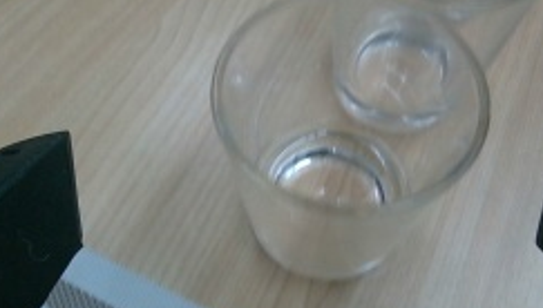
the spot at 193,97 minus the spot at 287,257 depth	5 centimetres
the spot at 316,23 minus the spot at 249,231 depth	-4 centimetres
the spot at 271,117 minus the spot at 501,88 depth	-4 centimetres
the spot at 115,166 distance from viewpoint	22 centimetres
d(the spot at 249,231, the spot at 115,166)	7 centimetres
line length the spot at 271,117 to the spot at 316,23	5 centimetres
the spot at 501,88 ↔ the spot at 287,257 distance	13 centimetres
